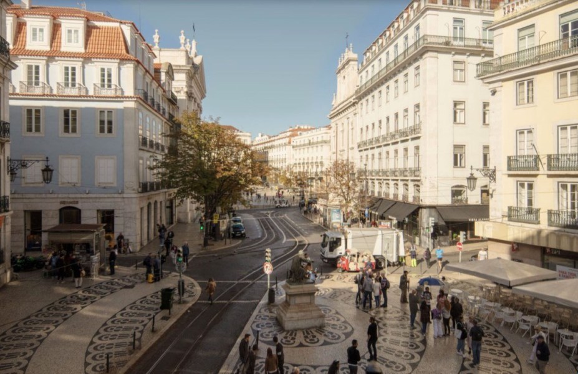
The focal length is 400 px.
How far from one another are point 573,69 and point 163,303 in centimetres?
2276

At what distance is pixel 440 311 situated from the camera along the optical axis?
15.3m

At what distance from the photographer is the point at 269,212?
7031cm

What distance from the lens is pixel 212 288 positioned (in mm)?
19609

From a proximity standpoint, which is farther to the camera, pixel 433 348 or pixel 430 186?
pixel 430 186

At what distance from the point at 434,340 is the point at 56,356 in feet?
43.6

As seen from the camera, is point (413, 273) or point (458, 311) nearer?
point (458, 311)

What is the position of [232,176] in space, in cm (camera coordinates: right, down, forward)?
(-503, -98, 3606)

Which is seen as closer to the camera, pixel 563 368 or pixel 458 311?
pixel 563 368

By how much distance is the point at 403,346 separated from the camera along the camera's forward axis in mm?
14383

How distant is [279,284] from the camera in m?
23.2

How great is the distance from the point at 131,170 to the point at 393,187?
82.5 feet

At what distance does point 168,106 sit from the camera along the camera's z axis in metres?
48.0

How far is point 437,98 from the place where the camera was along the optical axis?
33.7 m

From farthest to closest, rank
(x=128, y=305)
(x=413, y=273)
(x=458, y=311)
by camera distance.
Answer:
(x=413, y=273) > (x=128, y=305) > (x=458, y=311)

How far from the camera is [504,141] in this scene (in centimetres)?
2364

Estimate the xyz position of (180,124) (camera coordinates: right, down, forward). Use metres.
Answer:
(-14.28, -8.16, 52.91)

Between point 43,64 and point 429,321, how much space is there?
31775mm

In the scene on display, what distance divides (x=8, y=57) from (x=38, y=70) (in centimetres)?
1071

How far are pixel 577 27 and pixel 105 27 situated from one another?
105ft

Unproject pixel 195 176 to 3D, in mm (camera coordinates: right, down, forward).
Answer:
(-8308, -914, 35719)

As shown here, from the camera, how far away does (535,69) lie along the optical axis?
21.7 m

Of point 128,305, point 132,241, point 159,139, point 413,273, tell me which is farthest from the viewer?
point 159,139
